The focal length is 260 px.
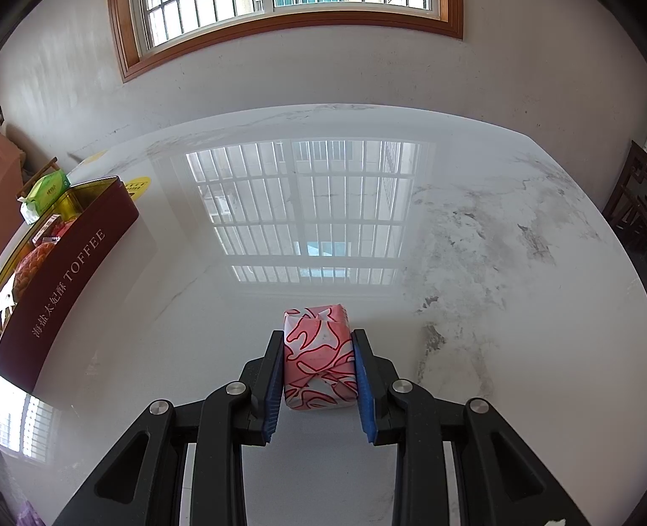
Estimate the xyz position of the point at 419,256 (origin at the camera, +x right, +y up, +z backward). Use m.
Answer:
(0.064, 0.005, -0.165)

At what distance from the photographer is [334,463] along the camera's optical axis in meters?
0.09

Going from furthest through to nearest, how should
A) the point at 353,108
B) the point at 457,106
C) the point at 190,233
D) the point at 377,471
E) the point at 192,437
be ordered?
1. the point at 457,106
2. the point at 353,108
3. the point at 190,233
4. the point at 377,471
5. the point at 192,437

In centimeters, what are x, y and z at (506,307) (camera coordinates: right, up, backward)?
(11.6, -2.7, -13.3)

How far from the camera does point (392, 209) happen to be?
0.656ft

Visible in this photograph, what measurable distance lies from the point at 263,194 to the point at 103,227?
0.533ft

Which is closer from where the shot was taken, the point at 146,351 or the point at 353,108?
the point at 146,351

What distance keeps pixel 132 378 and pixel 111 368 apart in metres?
0.02

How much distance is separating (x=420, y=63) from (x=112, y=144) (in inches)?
63.46

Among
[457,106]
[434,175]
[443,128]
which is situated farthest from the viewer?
[457,106]

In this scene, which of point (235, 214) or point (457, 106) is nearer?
point (235, 214)

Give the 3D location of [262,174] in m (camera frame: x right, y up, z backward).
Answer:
(-0.062, 0.092, -0.252)

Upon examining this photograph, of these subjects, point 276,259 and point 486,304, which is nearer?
point 486,304

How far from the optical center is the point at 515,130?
2.768 feet

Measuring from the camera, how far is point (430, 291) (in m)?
0.15

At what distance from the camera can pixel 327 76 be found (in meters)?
0.82

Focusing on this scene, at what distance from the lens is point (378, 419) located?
0.07 meters

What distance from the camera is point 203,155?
31.5 cm

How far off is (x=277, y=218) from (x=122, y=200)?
16.6 cm

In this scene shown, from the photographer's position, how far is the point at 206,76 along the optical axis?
0.81 meters

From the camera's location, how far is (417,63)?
2.431 ft

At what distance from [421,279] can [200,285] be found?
0.462ft

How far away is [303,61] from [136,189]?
34.11 inches
